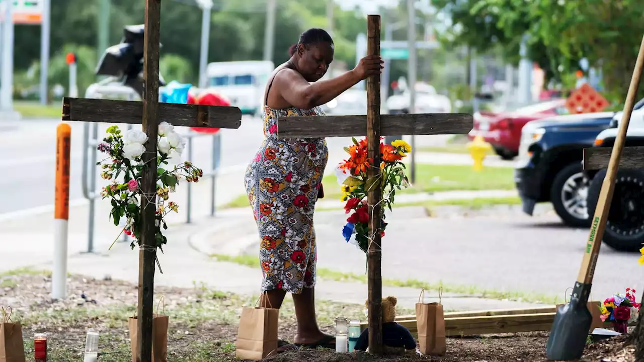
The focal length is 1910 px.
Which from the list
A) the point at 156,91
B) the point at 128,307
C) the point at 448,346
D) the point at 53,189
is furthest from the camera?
the point at 53,189

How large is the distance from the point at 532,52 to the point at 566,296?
945 inches

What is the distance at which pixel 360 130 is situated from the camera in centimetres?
966

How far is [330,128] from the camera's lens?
9.60 meters

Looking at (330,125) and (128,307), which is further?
(128,307)

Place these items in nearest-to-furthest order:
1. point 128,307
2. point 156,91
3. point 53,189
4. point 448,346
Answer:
1. point 156,91
2. point 448,346
3. point 128,307
4. point 53,189

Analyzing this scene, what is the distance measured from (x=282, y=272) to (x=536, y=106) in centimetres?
3948

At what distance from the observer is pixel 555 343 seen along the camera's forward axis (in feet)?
28.1

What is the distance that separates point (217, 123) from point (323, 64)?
0.93m

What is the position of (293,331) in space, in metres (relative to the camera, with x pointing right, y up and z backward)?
(-0.19, -0.98, -12.45)

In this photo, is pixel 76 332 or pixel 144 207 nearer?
pixel 144 207

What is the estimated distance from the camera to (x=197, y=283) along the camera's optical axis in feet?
52.7

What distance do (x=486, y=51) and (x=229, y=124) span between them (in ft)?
108

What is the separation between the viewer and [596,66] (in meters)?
33.1

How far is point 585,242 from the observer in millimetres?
21093

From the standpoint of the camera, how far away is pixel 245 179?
1088 cm

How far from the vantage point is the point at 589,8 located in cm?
3015

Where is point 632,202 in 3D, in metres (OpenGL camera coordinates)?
(3.17, -0.22, -19.53)

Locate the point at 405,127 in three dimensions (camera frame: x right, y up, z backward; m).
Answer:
(0.42, 0.27, -9.62)

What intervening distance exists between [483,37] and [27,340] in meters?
30.9

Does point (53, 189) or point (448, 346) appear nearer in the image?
point (448, 346)

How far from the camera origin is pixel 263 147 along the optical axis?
10.4 m

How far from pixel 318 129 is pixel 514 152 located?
123 ft
